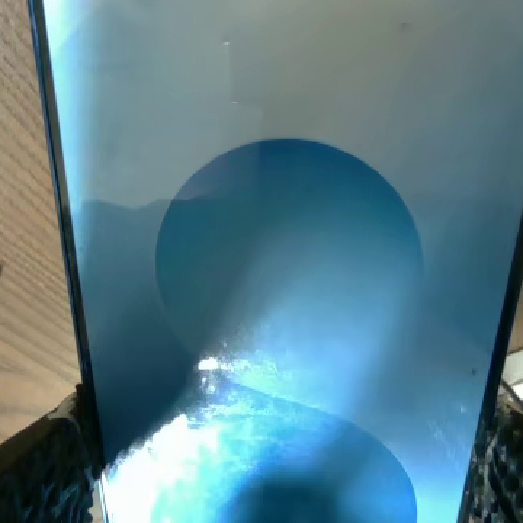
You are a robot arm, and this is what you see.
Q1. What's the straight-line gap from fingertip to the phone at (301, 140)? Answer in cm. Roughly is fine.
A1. 6 cm

